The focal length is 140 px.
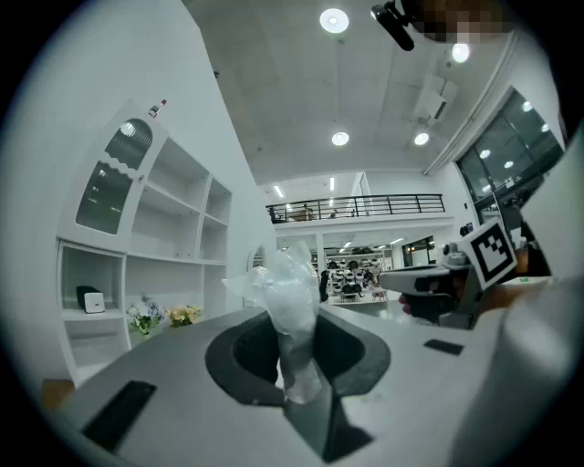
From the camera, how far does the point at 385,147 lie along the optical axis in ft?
14.435

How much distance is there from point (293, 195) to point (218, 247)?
571.9cm

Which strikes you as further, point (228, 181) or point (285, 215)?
point (285, 215)

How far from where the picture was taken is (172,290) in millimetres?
720

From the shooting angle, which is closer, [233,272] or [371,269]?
[233,272]

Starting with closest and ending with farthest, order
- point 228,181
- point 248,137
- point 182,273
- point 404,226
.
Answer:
point 182,273
point 228,181
point 404,226
point 248,137

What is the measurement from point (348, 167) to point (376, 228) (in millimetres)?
2459

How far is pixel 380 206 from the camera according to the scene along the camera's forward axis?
4356mm

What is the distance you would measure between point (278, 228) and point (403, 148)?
19.971 ft

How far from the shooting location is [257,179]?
17.290ft

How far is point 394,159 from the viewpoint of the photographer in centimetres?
425.3

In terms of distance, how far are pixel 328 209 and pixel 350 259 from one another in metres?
1.900

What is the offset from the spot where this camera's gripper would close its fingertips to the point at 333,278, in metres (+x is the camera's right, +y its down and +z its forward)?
(1.223, 1.350, 4.025)

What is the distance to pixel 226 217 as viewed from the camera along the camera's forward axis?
1076 millimetres

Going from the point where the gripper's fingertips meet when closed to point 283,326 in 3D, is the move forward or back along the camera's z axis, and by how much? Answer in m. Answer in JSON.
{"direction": "back", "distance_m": 0.026}

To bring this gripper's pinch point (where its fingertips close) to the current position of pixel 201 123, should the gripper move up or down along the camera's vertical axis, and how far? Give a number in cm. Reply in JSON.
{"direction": "up", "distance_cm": 109.3}

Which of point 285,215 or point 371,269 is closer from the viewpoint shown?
point 371,269

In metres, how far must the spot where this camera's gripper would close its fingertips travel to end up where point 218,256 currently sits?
1.094

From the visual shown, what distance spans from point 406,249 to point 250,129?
325.92 inches

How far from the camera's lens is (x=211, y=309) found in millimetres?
933

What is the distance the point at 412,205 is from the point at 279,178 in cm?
508.2

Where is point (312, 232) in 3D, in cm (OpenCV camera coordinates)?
(58.8, -7.4, 444.4)

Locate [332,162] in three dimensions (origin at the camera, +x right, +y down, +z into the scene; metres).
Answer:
(1.425, -2.690, 4.703)

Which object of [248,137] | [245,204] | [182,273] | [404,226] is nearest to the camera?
[182,273]

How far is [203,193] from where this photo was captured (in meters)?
0.816

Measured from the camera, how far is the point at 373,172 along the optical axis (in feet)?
15.694

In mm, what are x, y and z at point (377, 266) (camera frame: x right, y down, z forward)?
(2620, 1030, 3907)
